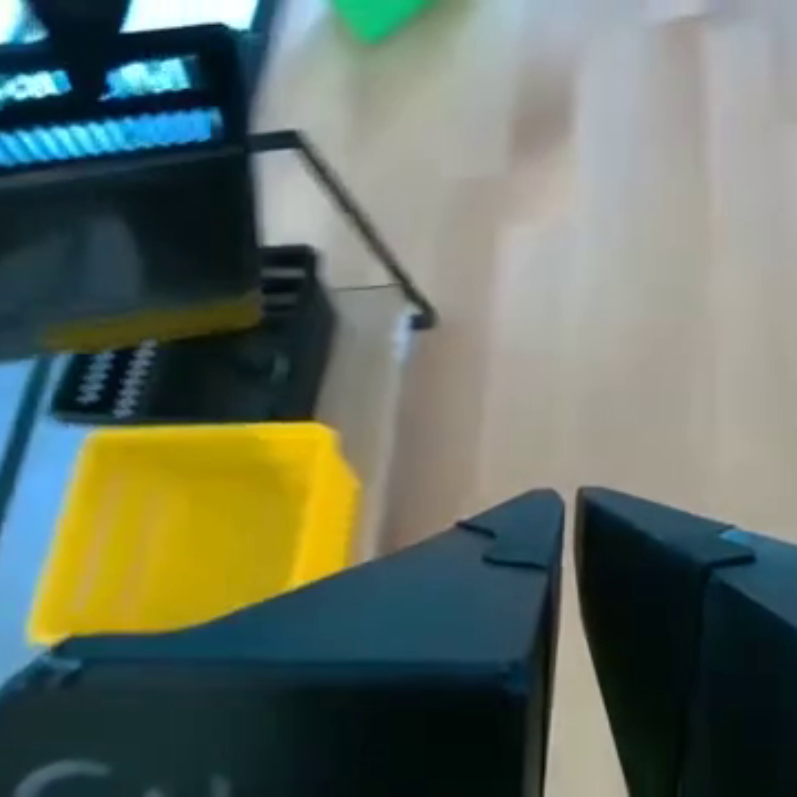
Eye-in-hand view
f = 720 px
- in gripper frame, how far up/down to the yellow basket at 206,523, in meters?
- 0.150 meters down
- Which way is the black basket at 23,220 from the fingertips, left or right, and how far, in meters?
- 0.208 meters to the left
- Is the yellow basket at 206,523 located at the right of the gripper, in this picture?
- nope
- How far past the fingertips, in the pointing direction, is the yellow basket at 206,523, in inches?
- 10.5 inches
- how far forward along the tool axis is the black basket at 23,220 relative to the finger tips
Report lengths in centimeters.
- 20.5 centimeters
